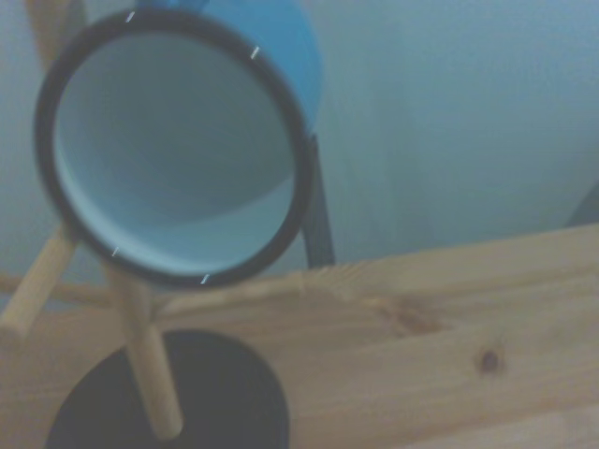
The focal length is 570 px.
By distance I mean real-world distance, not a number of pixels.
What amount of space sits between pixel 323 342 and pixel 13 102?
0.447 m

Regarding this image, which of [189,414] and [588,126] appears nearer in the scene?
[189,414]

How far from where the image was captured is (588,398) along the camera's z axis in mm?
398

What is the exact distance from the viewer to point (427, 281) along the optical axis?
486 millimetres

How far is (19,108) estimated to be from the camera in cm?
64.1

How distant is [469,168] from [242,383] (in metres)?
0.587

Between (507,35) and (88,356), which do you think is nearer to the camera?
(88,356)

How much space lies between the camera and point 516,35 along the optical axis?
2.463ft

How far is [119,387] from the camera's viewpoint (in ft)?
1.317

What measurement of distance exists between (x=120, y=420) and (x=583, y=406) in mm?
310

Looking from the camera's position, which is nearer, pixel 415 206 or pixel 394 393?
pixel 394 393

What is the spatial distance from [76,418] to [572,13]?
73.7 centimetres

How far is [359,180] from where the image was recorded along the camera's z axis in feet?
2.760

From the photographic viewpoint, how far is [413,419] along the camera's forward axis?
0.387 metres

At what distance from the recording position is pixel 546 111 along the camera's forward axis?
32.77 inches

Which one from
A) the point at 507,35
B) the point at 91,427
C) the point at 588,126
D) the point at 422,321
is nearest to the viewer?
the point at 91,427

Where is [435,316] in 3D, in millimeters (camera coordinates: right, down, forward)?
(109, 71, 455)

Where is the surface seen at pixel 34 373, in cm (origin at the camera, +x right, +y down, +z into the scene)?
(-19.1, 10.7, 42.2)

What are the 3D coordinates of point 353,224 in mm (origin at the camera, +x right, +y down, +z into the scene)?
(86, -4, 893)

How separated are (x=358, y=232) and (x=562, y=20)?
401 millimetres

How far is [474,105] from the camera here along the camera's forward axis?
802 millimetres

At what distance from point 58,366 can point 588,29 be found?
74.7 cm

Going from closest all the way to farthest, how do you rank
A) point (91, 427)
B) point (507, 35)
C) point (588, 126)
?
point (91, 427) → point (507, 35) → point (588, 126)
